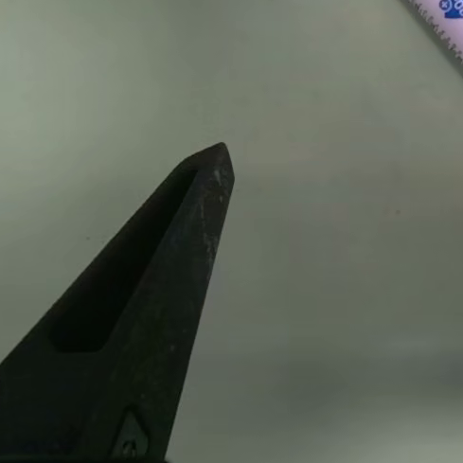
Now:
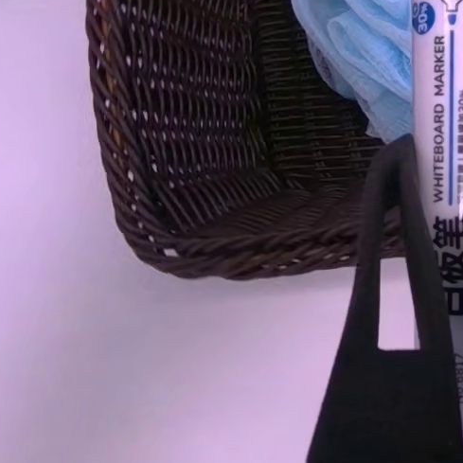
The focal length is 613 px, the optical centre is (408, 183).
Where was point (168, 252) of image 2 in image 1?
out of view
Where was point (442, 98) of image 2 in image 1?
moved
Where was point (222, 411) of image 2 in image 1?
out of view
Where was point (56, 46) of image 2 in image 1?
out of view
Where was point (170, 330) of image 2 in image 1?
out of view
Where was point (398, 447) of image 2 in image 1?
on the gripper
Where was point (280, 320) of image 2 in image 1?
out of view
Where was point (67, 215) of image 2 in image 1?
out of view
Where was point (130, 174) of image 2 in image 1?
out of view
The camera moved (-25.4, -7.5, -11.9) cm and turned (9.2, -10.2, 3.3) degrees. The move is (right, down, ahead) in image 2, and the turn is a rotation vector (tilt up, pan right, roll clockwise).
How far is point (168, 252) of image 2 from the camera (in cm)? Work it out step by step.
Same point in image 1: out of view, so can't triangulate
Estimated depth ≈ 25.7 cm
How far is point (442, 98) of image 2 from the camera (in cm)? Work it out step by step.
Same point in image 1: it moved, so can't triangulate
Estimated depth ≈ 12.5 cm
